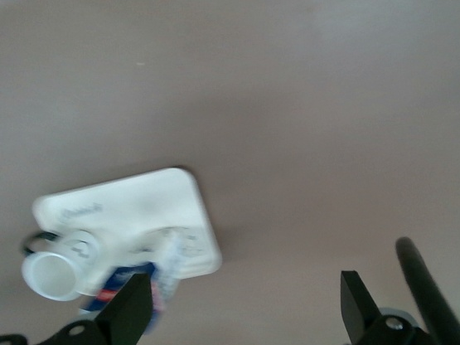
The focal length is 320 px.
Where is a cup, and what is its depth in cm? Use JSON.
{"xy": [55, 272], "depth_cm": 56.2}
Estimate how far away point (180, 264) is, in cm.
60.4
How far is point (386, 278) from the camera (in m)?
0.620
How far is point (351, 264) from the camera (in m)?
0.612
